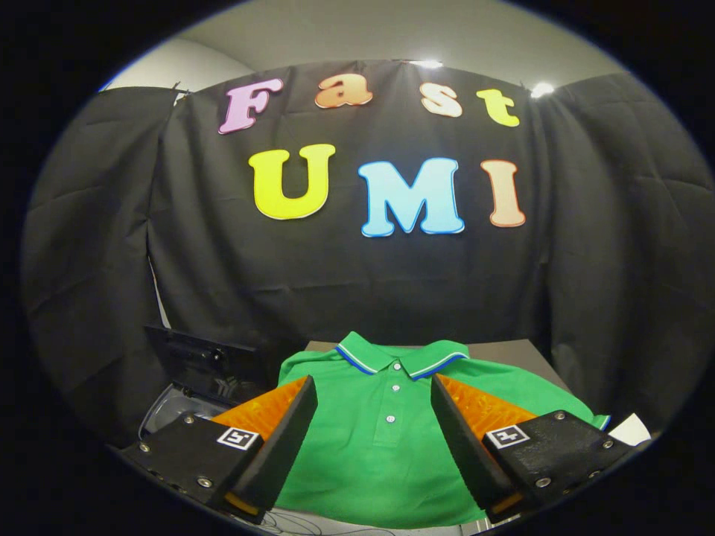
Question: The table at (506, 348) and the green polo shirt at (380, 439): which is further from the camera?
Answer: The table

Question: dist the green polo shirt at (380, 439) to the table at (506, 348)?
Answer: 250 millimeters

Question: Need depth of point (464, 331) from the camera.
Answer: 806 millimeters

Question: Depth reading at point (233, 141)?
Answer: 730 millimeters

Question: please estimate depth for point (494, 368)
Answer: 232 millimeters

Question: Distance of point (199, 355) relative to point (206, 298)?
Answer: 531 millimeters

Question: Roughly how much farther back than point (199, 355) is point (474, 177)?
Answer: 358 millimeters

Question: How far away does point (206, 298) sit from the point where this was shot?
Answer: 797 millimeters

